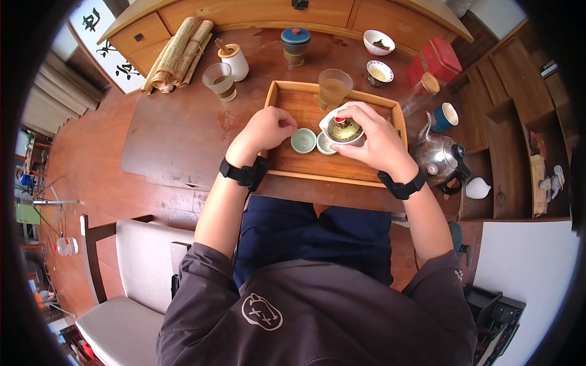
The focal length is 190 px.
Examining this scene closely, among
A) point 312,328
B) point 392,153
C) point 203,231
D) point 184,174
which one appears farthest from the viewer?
point 184,174

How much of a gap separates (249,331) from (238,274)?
0.290m

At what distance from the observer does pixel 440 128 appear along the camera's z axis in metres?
0.440

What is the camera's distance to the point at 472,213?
45.82 inches

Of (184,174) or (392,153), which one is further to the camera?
(184,174)

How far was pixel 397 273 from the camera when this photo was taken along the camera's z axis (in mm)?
1042

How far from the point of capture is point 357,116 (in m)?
0.267

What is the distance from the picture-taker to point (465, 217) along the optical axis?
1210 mm

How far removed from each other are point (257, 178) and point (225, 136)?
0.180 metres

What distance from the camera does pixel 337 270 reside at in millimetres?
368

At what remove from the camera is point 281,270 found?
0.390 metres

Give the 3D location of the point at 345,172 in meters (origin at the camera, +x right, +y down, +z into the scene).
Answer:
(0.110, -0.038, 0.437)

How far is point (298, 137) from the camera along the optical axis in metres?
0.438

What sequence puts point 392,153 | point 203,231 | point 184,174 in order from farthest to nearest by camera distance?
point 184,174 > point 203,231 > point 392,153

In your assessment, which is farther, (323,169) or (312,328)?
(323,169)

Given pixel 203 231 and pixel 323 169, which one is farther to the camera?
pixel 323 169

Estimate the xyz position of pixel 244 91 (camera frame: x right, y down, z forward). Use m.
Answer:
(-0.153, -0.273, 0.459)

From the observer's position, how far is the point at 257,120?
314 mm

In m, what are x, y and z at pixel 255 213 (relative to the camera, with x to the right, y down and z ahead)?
(-0.126, 0.072, 0.529)

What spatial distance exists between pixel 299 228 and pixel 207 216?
0.829 feet

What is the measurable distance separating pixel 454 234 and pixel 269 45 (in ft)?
4.707

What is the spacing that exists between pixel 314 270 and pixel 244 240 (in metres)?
0.227

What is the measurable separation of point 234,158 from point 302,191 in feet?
0.651
